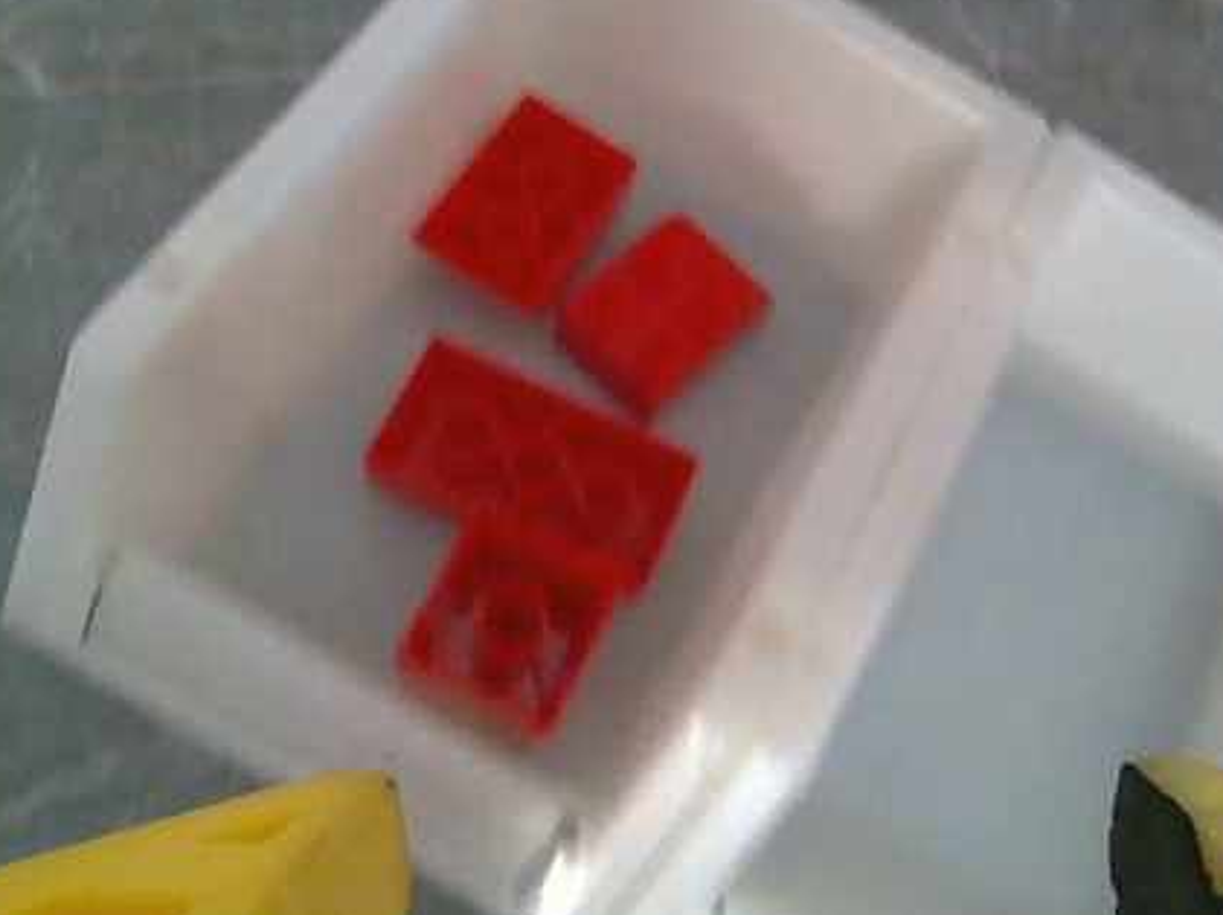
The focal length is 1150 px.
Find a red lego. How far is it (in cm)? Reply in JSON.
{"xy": [541, 187], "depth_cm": 26.5}
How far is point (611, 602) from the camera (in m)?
0.214
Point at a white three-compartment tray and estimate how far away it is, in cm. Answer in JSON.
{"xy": [1064, 498], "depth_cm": 29.2}
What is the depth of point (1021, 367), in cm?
29.2
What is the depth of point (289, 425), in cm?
24.5
